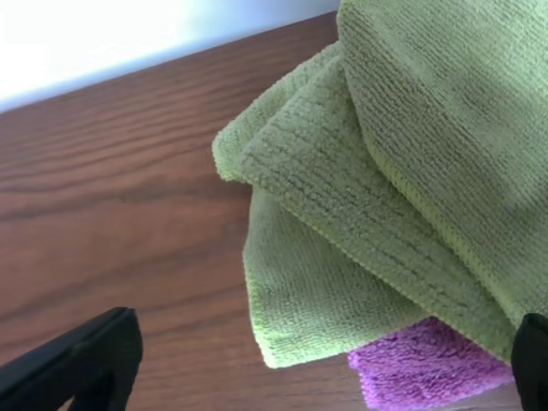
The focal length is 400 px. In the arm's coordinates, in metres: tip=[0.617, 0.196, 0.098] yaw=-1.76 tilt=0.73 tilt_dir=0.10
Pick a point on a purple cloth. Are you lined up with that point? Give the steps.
Purple cloth: at (423, 368)
Where the gripper would land if lowered vertically: (357, 316)
Error right in the picture: about 0.023 m
Error up in the picture: about -0.020 m
Picture right, in the arm's axes = (cos(yaw), sin(yaw)) = (cos(-1.76), sin(-1.76)) = (-0.188, -0.982)
Picture up, in the arm's axes = (-sin(yaw), cos(yaw)) = (0.982, -0.188)
Move = error right * picture right + error up * picture up = 0.023 * (-0.188, -0.982) + (-0.020) * (0.982, -0.188) = (-0.024, -0.019) m
Goal = tip + move = (0.617, 0.196) + (-0.024, -0.019) = (0.593, 0.177) m
Length of the move = sqrt((-0.024)^2 + (-0.019)^2) = 0.031 m
Lined up (within 0.02 m)? 0.031 >= 0.02, so no
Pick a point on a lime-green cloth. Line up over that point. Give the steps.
Lime-green cloth: at (475, 156)
Where the gripper would land if lowered vertically: (357, 316)
Error right in the picture: about 0.044 m
Error up in the picture: about 0.054 m
Picture right, in the arm's axes = (cos(yaw), sin(yaw)) = (cos(-1.76), sin(-1.76)) = (-0.188, -0.982)
Picture up, in the arm's axes = (-sin(yaw), cos(yaw)) = (0.982, -0.188)
Move = error right * picture right + error up * picture up = 0.044 * (-0.188, -0.982) + 0.054 * (0.982, -0.188) = (0.045, -0.053) m
Goal = tip + move = (0.617, 0.196) + (0.045, -0.053) = (0.662, 0.143) m
Length of the move = sqrt(0.045^2 + (-0.053)^2) = 0.070 m
Lined up before moving (within 0.02 m)? 0.070 >= 0.02, so no
